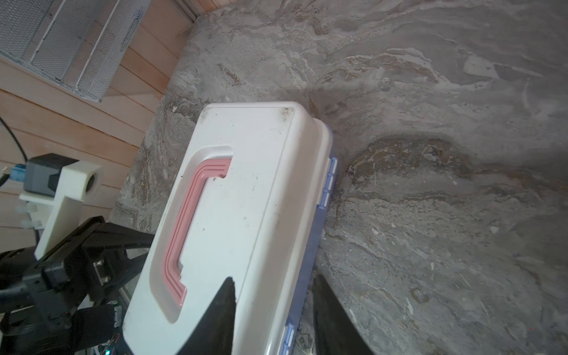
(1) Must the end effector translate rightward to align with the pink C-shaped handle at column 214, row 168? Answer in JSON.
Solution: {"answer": false}
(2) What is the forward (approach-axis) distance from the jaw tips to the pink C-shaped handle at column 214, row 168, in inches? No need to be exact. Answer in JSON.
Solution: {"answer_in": 5}
